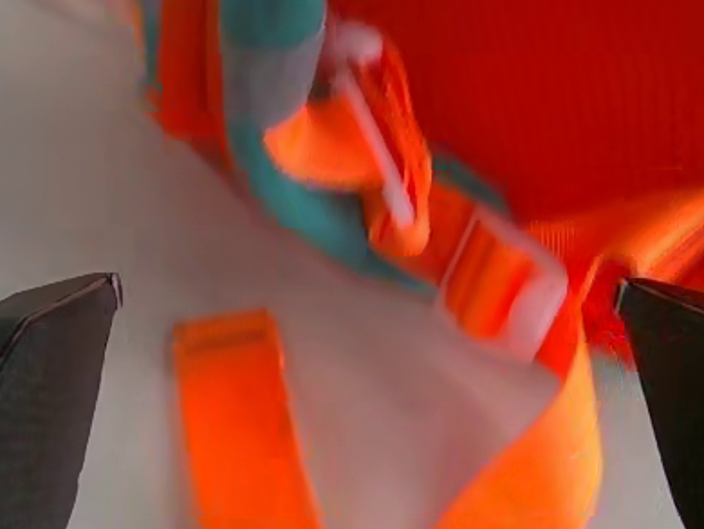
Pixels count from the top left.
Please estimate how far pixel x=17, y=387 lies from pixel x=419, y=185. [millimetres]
95 mm

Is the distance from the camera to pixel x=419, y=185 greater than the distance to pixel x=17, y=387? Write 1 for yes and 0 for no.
1

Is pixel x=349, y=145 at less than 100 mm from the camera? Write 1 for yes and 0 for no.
0

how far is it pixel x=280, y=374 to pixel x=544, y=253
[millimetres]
66 mm

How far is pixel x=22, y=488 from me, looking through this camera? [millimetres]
71 mm

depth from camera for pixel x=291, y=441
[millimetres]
158 mm

